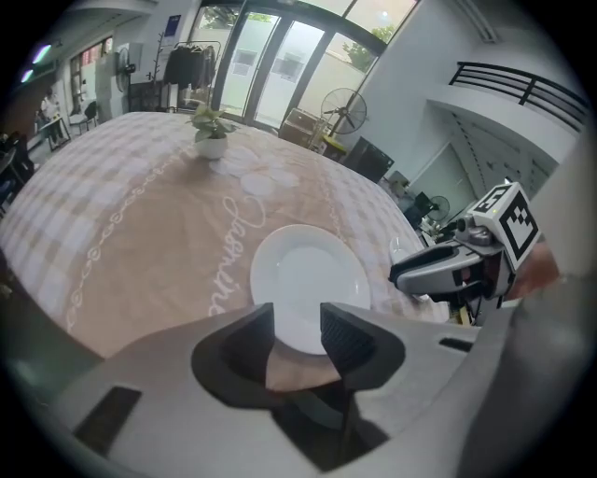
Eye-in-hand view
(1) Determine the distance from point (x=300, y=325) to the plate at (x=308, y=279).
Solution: 0.052 meters
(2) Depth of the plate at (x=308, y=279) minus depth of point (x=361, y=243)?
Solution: -0.086 meters
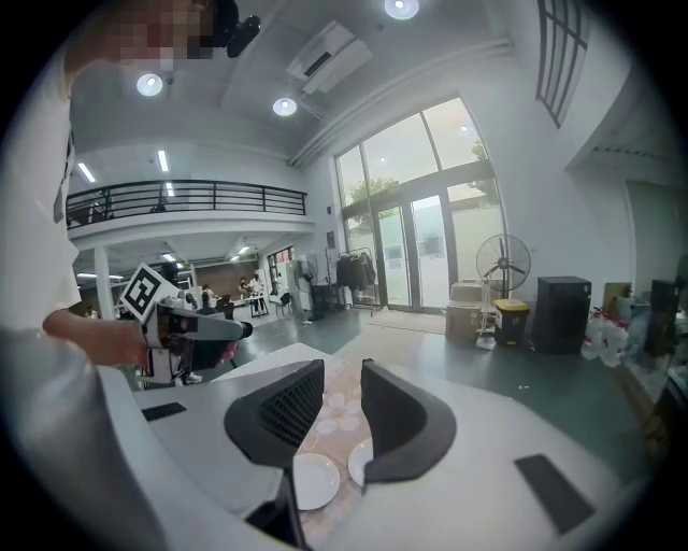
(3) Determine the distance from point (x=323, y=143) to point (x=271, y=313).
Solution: 5.145 meters
